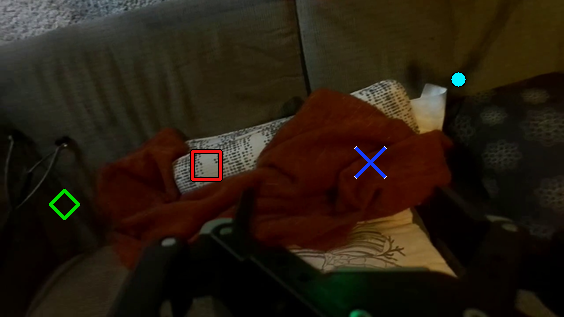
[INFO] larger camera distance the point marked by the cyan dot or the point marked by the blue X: point marked by the cyan dot
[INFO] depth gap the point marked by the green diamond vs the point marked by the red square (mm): 178
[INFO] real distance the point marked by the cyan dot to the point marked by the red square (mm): 660
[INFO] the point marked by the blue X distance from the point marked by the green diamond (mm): 834
